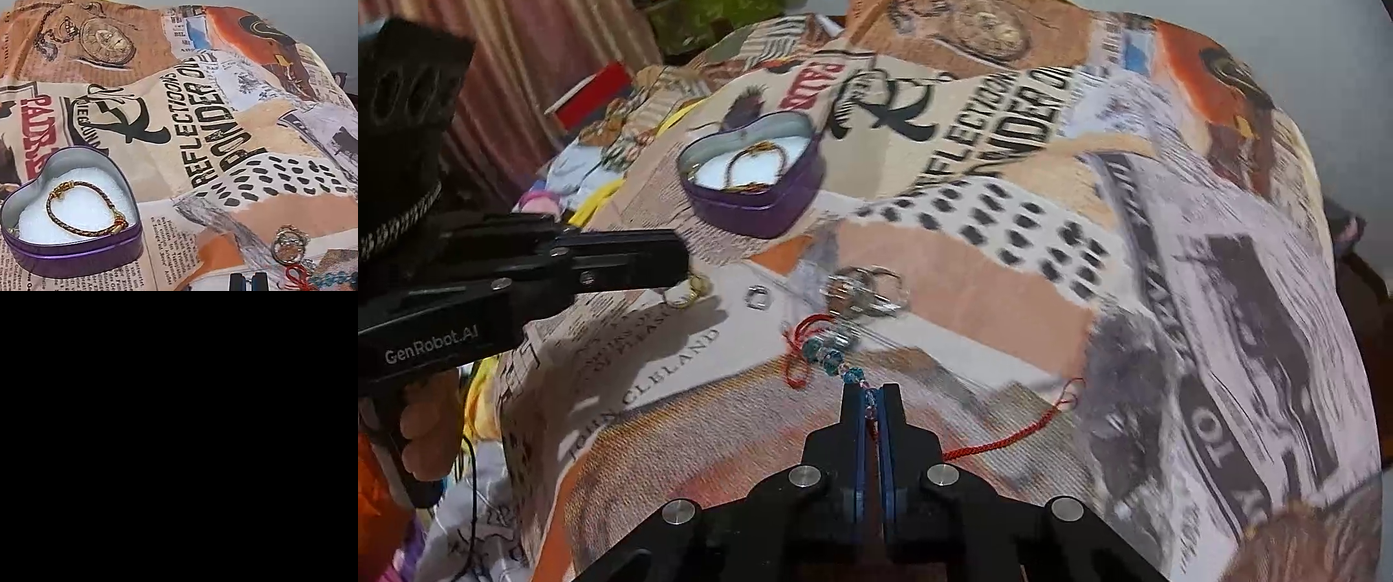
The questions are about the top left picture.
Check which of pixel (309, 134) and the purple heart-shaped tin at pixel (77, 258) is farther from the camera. Pixel (309, 134)
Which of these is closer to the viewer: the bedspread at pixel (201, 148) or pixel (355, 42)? The bedspread at pixel (201, 148)
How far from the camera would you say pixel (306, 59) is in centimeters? Around 68.0 cm
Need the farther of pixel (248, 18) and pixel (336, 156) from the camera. Pixel (248, 18)
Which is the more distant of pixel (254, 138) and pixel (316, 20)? Pixel (316, 20)
